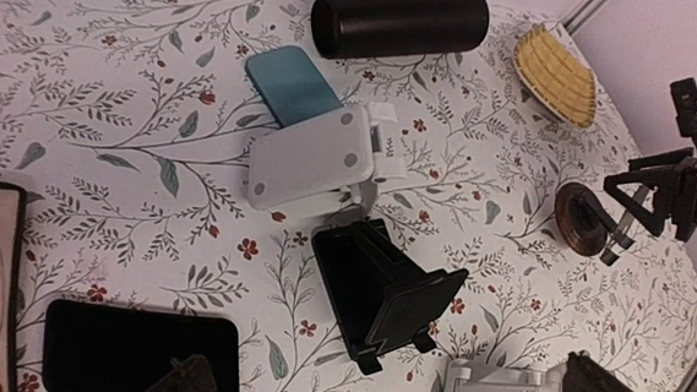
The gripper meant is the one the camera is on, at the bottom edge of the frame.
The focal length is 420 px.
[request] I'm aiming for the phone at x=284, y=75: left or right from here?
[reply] left
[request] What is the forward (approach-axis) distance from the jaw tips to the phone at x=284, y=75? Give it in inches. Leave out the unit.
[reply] 13.7
